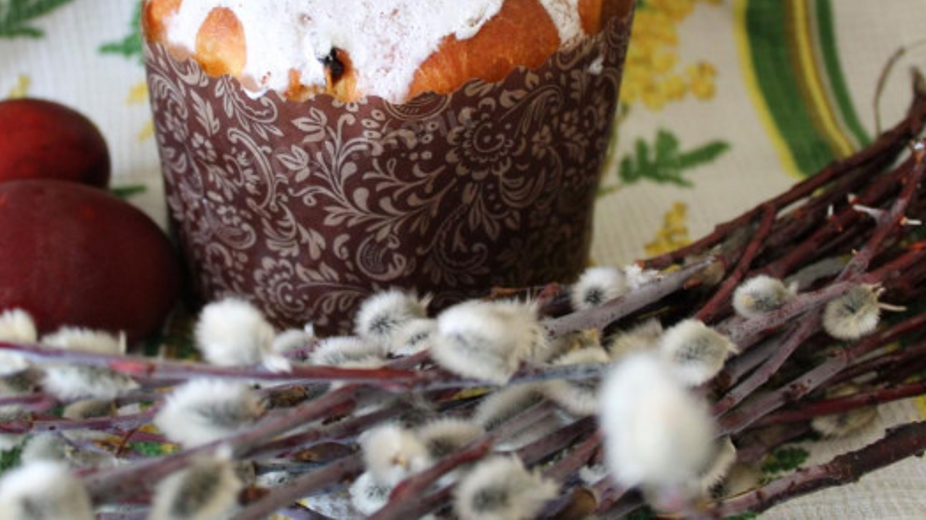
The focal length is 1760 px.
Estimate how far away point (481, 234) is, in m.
0.410
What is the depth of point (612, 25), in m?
0.404
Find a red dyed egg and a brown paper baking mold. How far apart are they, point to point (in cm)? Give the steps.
Red dyed egg: at (50, 259), depth ≈ 40.8 cm
Brown paper baking mold: at (386, 184), depth ≈ 39.3 cm
Gap in the image plane ≈ 8.0 cm
Depth gap = 40.8 - 39.3 = 1.5 cm
Total distance = √(gap in the image plane² + depth gap²) = √(8.0² + 1.5²) = 8.1 cm
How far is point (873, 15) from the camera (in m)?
0.548
